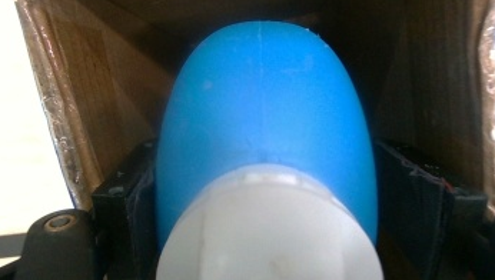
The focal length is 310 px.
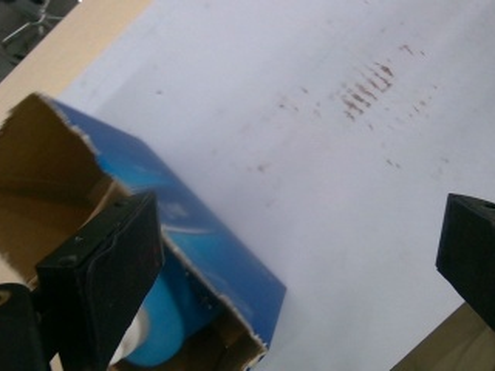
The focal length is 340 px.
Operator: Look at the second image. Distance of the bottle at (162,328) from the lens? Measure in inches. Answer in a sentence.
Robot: The range from the camera to the bottle at (162,328) is 8.7 inches.
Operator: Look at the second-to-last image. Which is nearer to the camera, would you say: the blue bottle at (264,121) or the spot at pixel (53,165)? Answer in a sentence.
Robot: Of the blue bottle at (264,121) and the spot at pixel (53,165), the shallower in depth is the blue bottle at (264,121).
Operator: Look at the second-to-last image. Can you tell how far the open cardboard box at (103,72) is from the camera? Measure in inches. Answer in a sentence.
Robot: The range from the camera to the open cardboard box at (103,72) is 3.5 inches.
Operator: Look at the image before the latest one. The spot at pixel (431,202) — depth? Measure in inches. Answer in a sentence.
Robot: The distance between the lens and the spot at pixel (431,202) is 2.7 inches.
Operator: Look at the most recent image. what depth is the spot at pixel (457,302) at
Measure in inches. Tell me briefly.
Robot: The spot at pixel (457,302) sits 13.7 inches from the camera.
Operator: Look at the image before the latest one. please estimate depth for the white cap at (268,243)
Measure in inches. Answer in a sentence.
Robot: From the look of it, the white cap at (268,243) is 2.1 inches from the camera.
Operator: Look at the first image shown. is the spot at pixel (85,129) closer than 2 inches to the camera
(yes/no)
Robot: No.
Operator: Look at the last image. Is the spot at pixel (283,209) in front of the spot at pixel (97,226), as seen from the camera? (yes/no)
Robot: No.
